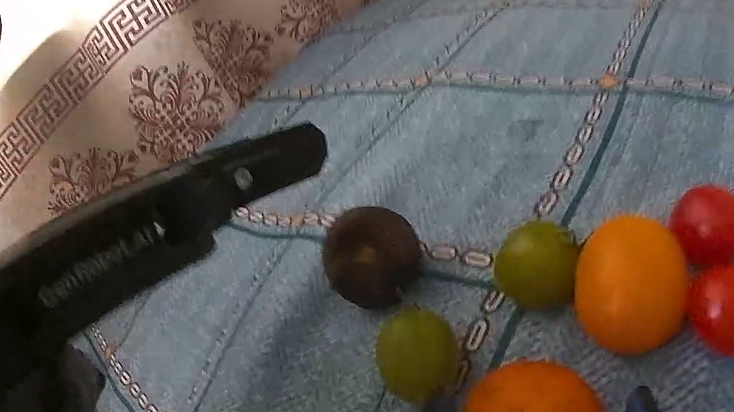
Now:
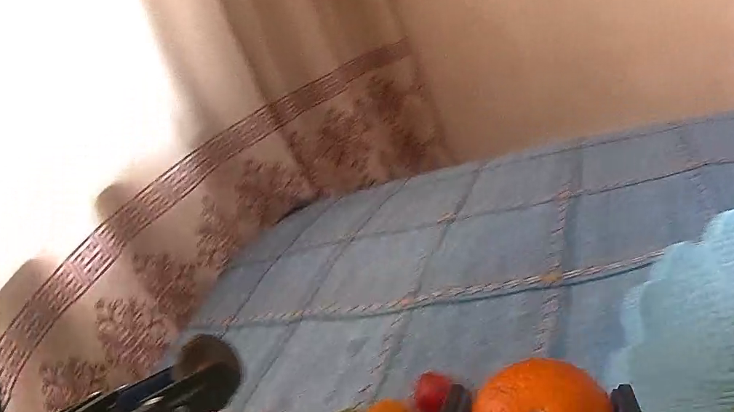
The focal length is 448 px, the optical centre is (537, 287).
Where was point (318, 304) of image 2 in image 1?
[457, 69]
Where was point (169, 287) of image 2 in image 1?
[235, 60]
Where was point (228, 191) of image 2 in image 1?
out of view
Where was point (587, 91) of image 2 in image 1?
out of view
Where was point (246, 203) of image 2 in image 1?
out of view
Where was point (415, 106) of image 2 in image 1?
out of view
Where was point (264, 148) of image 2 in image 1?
out of view
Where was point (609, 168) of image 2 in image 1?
out of view
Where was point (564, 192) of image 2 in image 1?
out of view
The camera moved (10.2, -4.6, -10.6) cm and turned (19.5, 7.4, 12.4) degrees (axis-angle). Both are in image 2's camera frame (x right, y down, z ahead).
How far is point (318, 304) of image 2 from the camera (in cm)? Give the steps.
Match in image 1: (457, 69)
Lens distortion: too large to triangulate
Estimated depth ≈ 39.3 cm
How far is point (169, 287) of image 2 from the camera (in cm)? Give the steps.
Match in image 1: (235, 60)
Lens distortion: too large to triangulate
Estimated depth ≈ 50.3 cm
